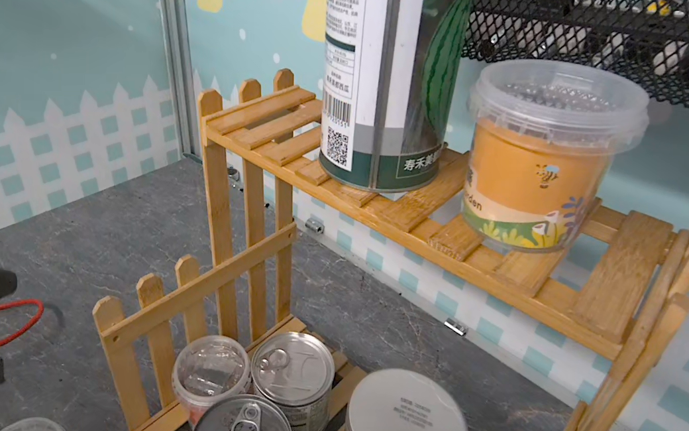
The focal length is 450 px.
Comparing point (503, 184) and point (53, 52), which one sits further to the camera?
point (53, 52)

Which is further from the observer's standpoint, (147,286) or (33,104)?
(33,104)

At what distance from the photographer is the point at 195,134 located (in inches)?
34.88

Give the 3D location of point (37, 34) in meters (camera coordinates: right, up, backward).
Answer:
(-0.473, 0.258, -0.632)

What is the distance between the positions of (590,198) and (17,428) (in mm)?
439

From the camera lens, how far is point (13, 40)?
24.01 inches

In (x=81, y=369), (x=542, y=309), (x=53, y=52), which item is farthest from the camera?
(x=53, y=52)

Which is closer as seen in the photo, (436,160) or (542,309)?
(542,309)

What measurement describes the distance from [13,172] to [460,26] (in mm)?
748

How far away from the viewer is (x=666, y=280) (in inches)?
8.60

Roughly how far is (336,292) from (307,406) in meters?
0.239

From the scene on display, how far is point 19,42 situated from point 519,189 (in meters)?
0.737

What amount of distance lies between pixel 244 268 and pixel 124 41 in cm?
54.3

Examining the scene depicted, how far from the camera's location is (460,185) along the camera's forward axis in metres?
0.276

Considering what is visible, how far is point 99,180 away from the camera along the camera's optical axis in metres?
0.791

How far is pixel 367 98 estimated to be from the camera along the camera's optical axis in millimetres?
236

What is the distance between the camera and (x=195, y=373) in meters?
0.380

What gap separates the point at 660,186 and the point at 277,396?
14.76 inches

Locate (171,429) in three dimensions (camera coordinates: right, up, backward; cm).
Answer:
(-16.6, -18.9, -40.0)

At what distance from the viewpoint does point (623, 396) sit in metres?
0.198

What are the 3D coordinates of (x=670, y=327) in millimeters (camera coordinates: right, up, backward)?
(118, -39, -180)

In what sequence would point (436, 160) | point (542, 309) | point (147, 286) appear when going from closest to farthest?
point (542, 309)
point (436, 160)
point (147, 286)

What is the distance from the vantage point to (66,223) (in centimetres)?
66.3
